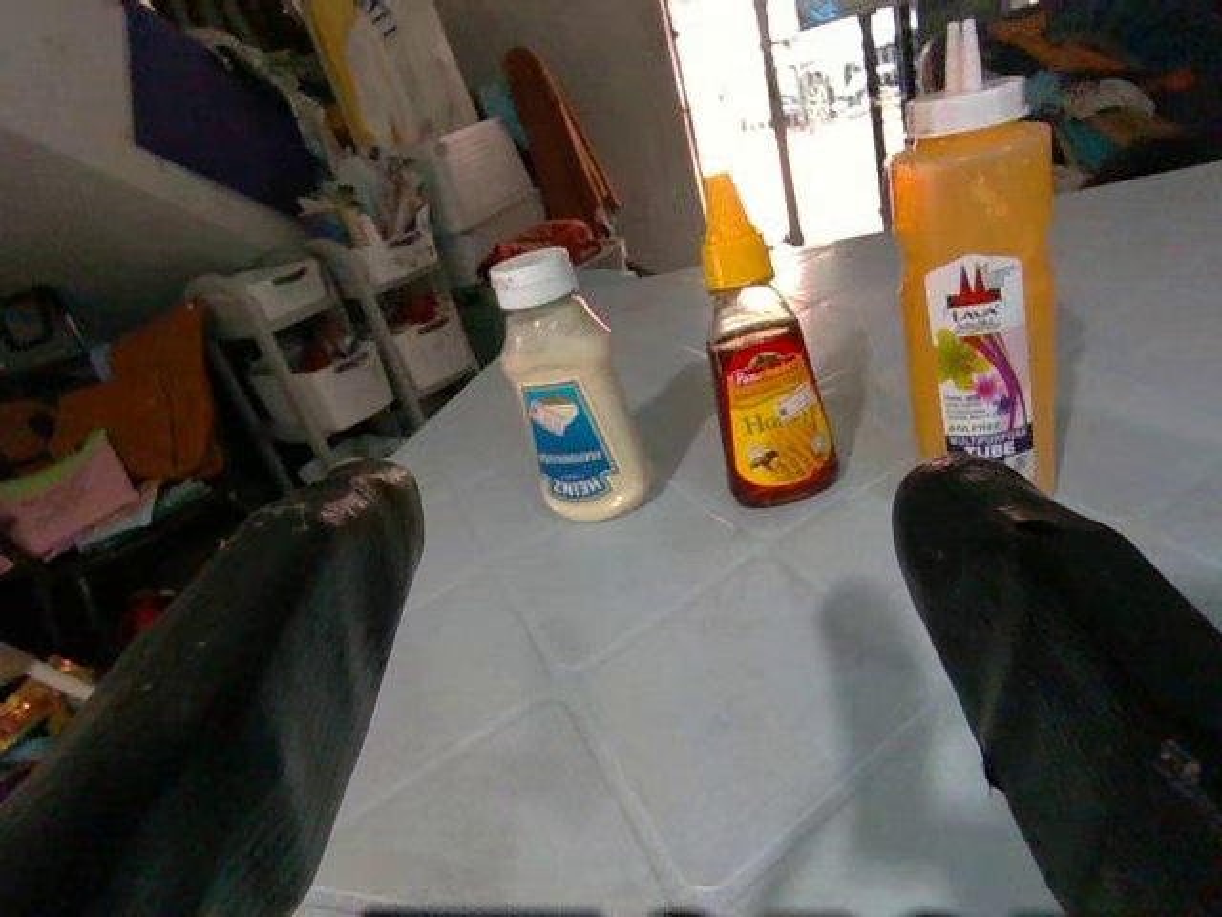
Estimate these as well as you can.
The estimate for the length of the mayonnaise bottle at (558, 344) is 14.2 cm.
A grasp on the mayonnaise bottle at (558, 344) requires a jaw opening of about 5.0 cm.
The mayonnaise bottle at (558, 344) has a depth from the camera of 38.7 cm.
